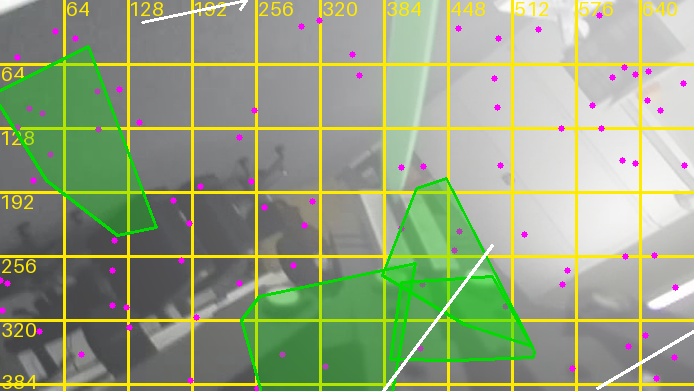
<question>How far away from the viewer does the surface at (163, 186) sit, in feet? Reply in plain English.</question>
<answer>The distance between the lens and the surface at (163, 186) is 13.8 feet.</answer>
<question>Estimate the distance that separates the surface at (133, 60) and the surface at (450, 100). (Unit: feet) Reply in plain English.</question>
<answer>The real-world distance between the surface at (133, 60) and the surface at (450, 100) is approximately 14.9 feet.</answer>
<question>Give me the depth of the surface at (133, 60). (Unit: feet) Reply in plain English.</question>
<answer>The z-distance from the camera to the surface at (133, 60) is 8.5 feet.</answer>
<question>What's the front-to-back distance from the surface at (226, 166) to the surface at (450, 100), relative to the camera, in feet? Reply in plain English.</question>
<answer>The depth offset of the surface at (450, 100) relative to the surface at (226, 166) is 7.1 feet.</answer>
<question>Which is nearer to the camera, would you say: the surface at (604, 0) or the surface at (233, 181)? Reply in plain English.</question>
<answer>Of the surface at (604, 0) and the surface at (233, 181), the lower depth value goes to the surface at (604, 0).</answer>
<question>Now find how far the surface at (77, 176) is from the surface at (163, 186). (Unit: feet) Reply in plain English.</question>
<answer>The direct distance between the surface at (163, 186) and the surface at (77, 176) works out to 3.1 feet.</answer>
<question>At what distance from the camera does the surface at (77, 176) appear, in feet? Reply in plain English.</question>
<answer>The surface at (77, 176) appears at a camera distance of 10.7 feet.</answer>
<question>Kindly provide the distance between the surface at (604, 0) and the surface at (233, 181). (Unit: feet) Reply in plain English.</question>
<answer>The segment joining the surface at (604, 0) and the surface at (233, 181) has a length of 10.9 feet.</answer>
